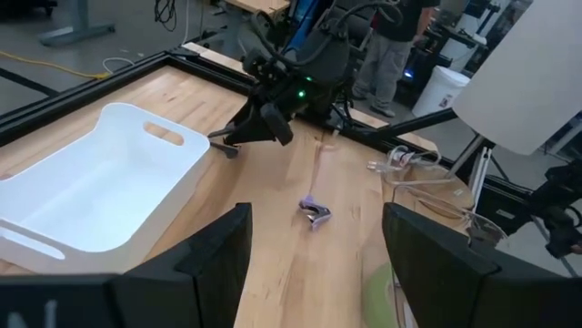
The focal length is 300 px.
side-to-side offset of the white tray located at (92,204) from fingertips
(Unit: centimeters)
24.5 centimetres left
How far ahead along the tool axis is the white tray from the TCP, in centimeters?
20.6 centimetres
